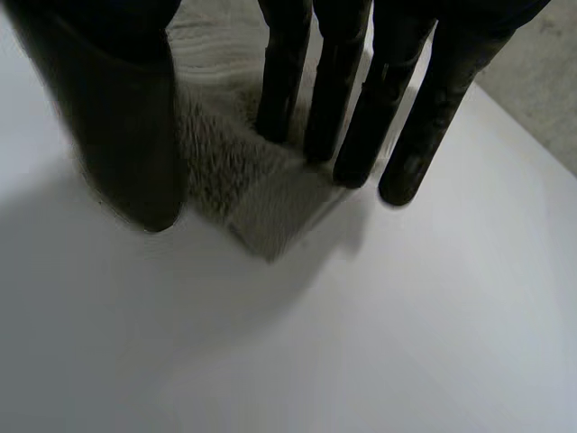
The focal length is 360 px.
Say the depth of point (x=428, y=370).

Roughly 149 mm.

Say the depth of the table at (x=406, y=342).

Roughly 149 mm.

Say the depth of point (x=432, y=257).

Roughly 186 mm.

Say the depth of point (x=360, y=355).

Roughly 137 mm.

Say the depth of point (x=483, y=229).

Roughly 239 mm.

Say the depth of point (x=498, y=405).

Roughly 159 mm.

